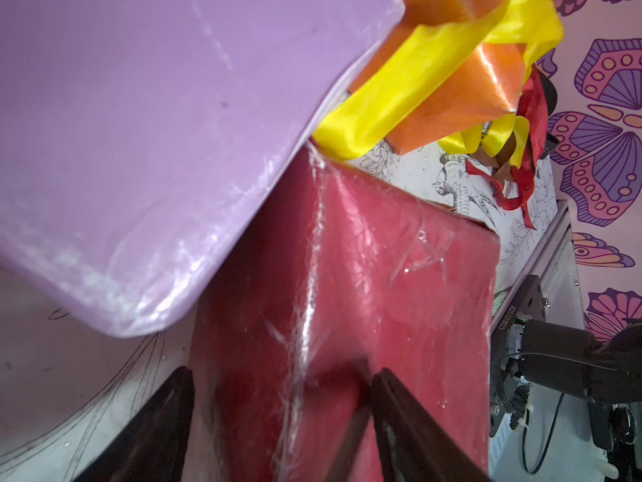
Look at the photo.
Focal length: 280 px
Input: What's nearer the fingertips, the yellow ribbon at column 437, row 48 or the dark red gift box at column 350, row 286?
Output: It's the dark red gift box.
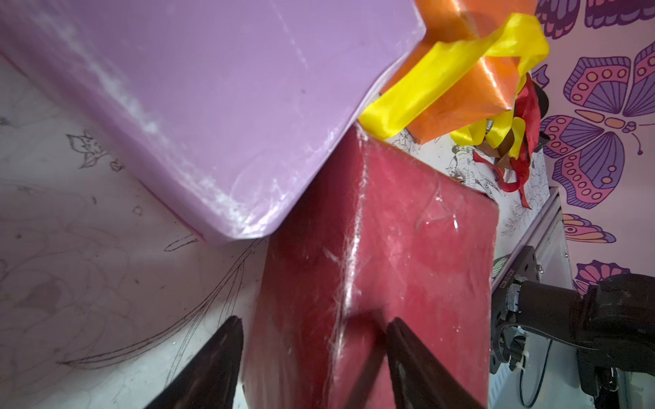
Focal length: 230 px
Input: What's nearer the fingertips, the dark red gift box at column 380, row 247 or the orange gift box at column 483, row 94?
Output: It's the dark red gift box.
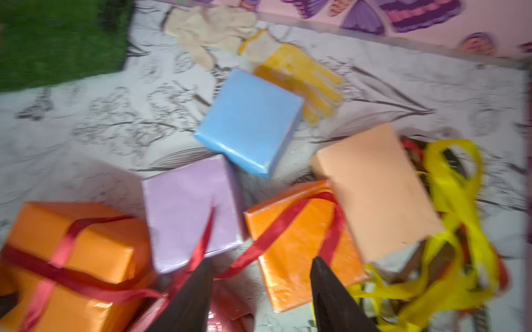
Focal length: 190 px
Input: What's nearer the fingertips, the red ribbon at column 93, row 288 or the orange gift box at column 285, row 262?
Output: It's the orange gift box.
